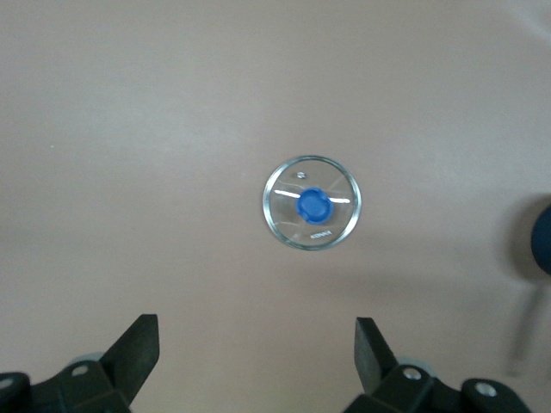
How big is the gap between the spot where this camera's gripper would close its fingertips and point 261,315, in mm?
486

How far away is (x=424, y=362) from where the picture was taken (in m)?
0.64

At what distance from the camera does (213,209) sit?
24.03 inches

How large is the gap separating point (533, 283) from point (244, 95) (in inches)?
25.20

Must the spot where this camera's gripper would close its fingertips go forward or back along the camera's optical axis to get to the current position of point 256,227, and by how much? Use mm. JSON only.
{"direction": "forward", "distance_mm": 449}

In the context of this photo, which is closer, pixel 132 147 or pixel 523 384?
pixel 132 147

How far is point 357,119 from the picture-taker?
0.59m

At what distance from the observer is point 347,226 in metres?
0.61

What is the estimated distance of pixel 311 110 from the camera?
0.59 m

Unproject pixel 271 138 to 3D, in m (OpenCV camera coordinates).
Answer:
(-0.012, -0.128, 0.598)

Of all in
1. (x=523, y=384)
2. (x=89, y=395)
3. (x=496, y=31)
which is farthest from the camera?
(x=523, y=384)

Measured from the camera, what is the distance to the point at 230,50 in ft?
1.91

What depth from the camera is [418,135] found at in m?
0.60

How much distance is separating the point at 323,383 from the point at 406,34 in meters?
0.66

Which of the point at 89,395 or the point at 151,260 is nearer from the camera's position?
the point at 89,395

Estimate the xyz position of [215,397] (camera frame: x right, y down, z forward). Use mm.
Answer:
(-122, 365, 647)

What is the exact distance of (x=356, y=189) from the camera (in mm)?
603

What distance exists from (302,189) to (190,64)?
0.976ft

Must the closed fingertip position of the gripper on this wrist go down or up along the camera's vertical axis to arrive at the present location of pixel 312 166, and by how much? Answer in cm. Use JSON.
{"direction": "up", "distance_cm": 14.1}

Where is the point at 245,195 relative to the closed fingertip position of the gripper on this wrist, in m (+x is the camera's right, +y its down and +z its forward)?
(-0.049, -0.089, 0.443)

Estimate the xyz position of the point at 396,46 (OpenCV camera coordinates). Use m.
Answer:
(0.208, -0.288, 0.581)

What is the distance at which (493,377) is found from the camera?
639 millimetres

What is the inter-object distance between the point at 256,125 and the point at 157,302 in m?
0.38

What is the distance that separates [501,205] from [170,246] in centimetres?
61.5

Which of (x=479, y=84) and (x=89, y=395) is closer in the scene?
(x=89, y=395)

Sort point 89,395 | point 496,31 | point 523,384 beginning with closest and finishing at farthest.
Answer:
1. point 89,395
2. point 496,31
3. point 523,384

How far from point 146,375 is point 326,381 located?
0.59 meters
